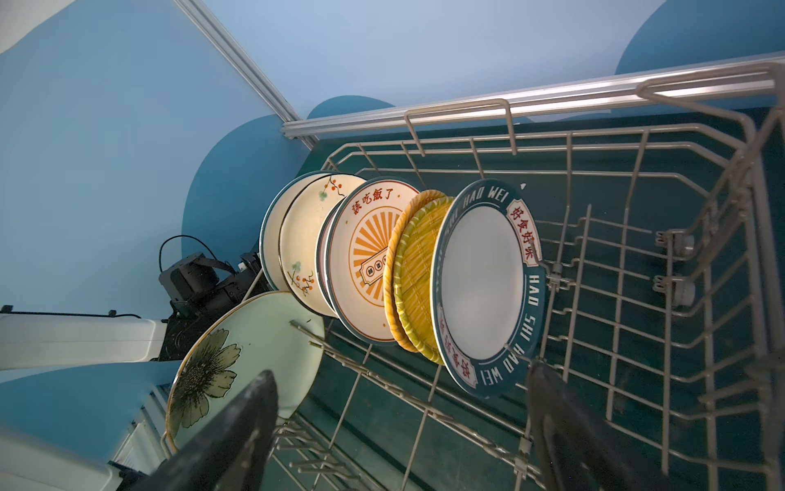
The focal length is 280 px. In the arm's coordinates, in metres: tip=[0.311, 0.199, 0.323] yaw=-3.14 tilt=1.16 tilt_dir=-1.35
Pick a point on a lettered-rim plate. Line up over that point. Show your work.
Lettered-rim plate: pixel (479, 289)
Spot straight below the gripper: (511, 424)
Gap right in the image ≈ 0.008 m (measured parallel to the ground, though from here the point appears left of the landing spot)
Gap up in the image ≈ 0.109 m
Image right, in the arm's axes = (cos(yaw), sin(yaw)) = (cos(-3.14), sin(-3.14)) = (-1.000, -0.002)
Image up, in the arm's axes = (-sin(yaw), cos(yaw)) = (0.002, -1.000)
Move = gap right · image right + gap up · image up = 0.008 · (-1.000, -0.002) + 0.109 · (0.002, -1.000) = (-0.008, -0.109) m
New position = tip + move = (0.311, 0.199) + (-0.008, -0.109) = (0.303, 0.090) m
Distance to move = √((-0.008)² + (-0.109)²) = 0.109 m
Already lined up (within 0.02 m)? 0.109 ≥ 0.02, so no
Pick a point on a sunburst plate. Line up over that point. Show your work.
Sunburst plate: pixel (365, 263)
Spot straight below the gripper: (511, 424)
Gap right in the image ≈ -0.120 m
Gap up in the image ≈ 0.154 m
Image right, in the arm's axes = (cos(yaw), sin(yaw)) = (cos(-3.14), sin(-3.14)) = (-1.000, -0.002)
Image up, in the arm's axes = (-sin(yaw), cos(yaw)) = (0.002, -1.000)
Move = gap right · image right + gap up · image up = -0.120 · (-1.000, -0.002) + 0.154 · (0.002, -1.000) = (0.120, -0.154) m
New position = tip + move = (0.311, 0.199) + (0.120, -0.154) = (0.431, 0.045) m
Distance to move = √(0.120² + (-0.154)²) = 0.195 m
Already lined up (within 0.02 m)? 0.195 ≥ 0.02, so no
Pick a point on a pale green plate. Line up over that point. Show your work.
Pale green plate: pixel (237, 353)
Spot straight below the gripper: (511, 424)
Gap right in the image ≈ -0.285 m
Gap up in the image ≈ 0.068 m
Image right, in the arm's axes = (cos(yaw), sin(yaw)) = (cos(-3.14), sin(-3.14)) = (-1.000, -0.002)
Image up, in the arm's axes = (-sin(yaw), cos(yaw)) = (0.002, -1.000)
Move = gap right · image right + gap up · image up = -0.285 · (-1.000, -0.002) + 0.068 · (0.002, -1.000) = (0.285, -0.067) m
New position = tip + move = (0.311, 0.199) + (0.285, -0.067) = (0.596, 0.132) m
Distance to move = √(0.285² + (-0.067)²) = 0.293 m
Already lined up (within 0.02 m)? 0.293 ≥ 0.02, so no
